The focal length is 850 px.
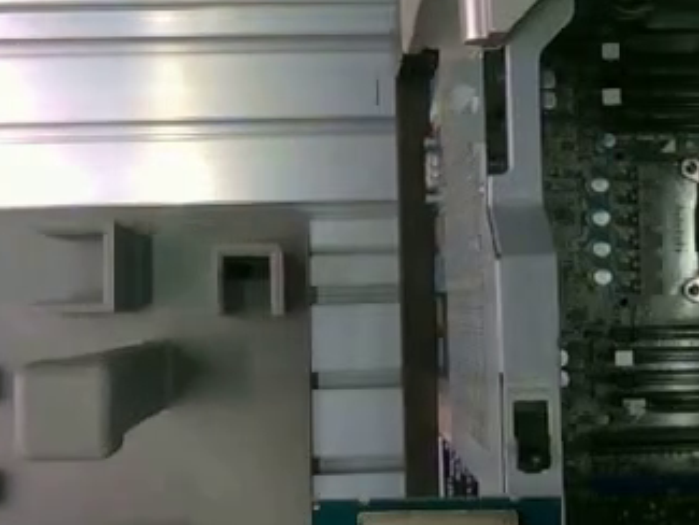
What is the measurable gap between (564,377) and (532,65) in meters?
0.171

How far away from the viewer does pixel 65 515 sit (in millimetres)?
389

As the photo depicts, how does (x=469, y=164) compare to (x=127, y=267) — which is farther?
(x=127, y=267)

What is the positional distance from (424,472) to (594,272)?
0.118m

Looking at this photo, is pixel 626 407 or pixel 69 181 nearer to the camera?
pixel 626 407

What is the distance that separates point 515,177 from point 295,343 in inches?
6.88

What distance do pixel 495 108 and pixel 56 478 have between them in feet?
0.876

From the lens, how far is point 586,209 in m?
0.384

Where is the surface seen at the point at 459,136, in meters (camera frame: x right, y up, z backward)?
(0.038, 0.044, -0.295)

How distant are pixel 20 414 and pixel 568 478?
23.8 centimetres

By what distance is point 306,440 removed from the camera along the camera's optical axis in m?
0.393

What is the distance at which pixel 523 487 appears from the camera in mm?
230

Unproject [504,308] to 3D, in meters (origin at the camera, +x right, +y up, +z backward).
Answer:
(0.042, -0.013, -0.231)

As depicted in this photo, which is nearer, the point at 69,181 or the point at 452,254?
the point at 452,254

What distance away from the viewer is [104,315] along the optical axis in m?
0.392

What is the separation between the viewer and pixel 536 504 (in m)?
0.154

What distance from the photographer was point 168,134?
0.402m

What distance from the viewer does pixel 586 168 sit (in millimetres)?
385

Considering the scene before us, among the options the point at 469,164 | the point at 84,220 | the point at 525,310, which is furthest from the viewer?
the point at 84,220

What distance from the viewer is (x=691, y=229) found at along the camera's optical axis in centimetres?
38.3

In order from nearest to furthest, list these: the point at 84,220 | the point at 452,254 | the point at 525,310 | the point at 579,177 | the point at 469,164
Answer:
the point at 525,310 < the point at 469,164 < the point at 452,254 < the point at 84,220 < the point at 579,177

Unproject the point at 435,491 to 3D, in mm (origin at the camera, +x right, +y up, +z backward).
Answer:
(39, -103, -379)

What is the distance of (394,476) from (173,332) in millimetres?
123
